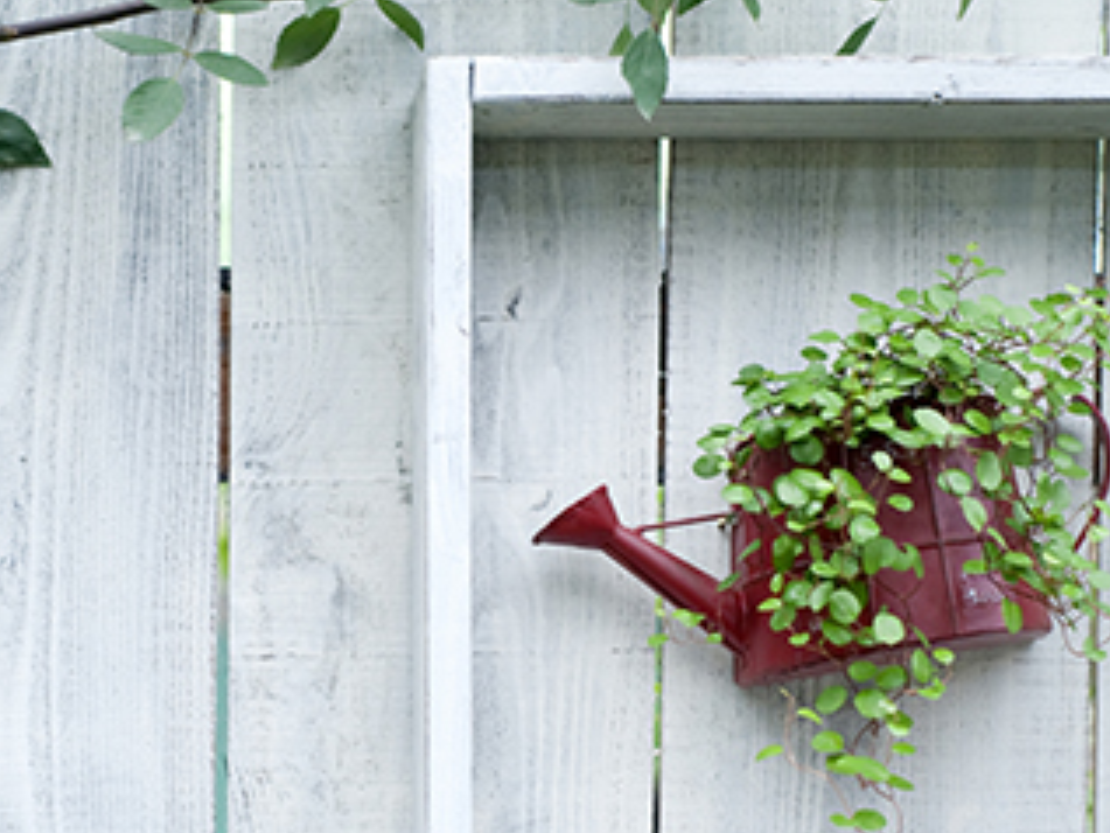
- Report the longest visible dimension of the red watering can. I need it in cm.
= 19.1
- Find the real distance, not the image one, between the red watering can near (x=905, y=596) and the potted green plant near (x=908, y=505). I need it in cm.
= 3.2
